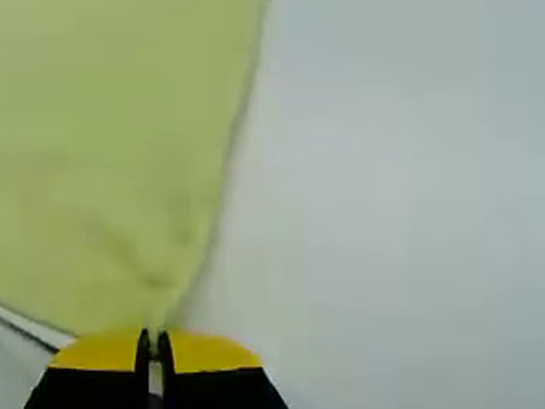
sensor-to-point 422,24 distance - 6 inches.
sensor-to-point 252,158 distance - 5 inches.
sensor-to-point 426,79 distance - 5 inches.
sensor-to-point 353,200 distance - 5 inches.
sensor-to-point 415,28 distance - 6 inches.
